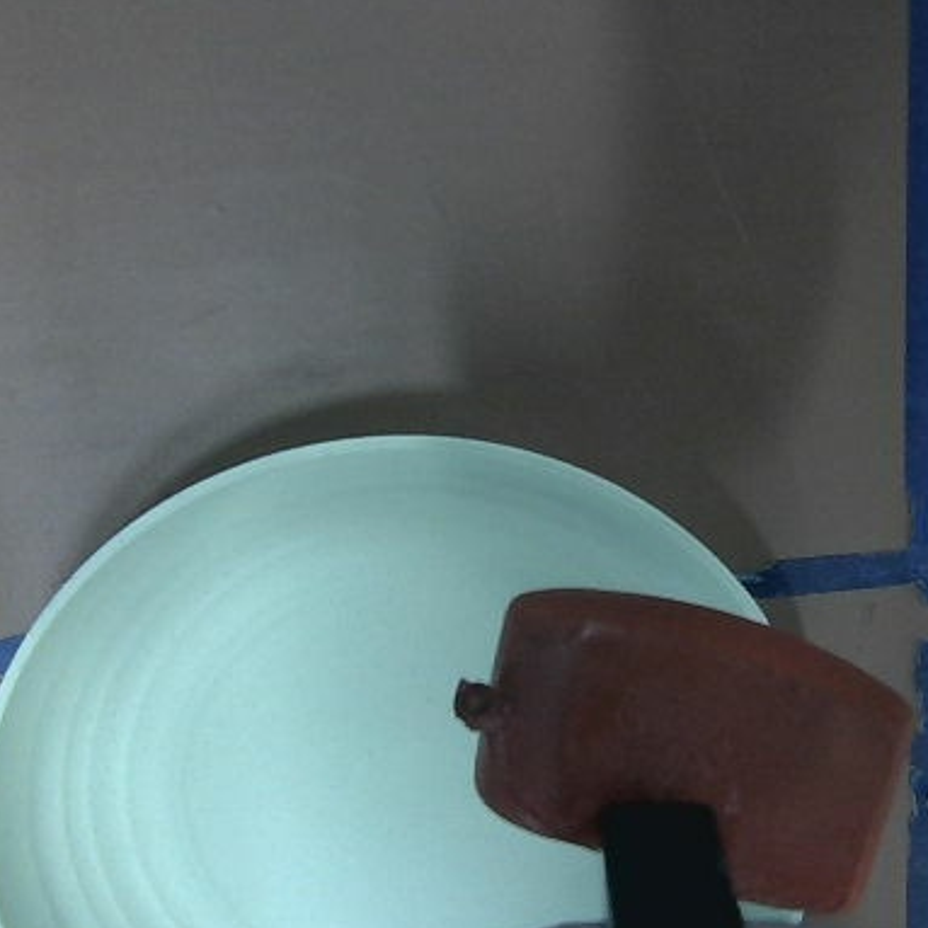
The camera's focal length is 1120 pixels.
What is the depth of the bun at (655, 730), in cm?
16.6
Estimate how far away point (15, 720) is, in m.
0.256
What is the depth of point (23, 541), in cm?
27.1
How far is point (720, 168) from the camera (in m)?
0.266
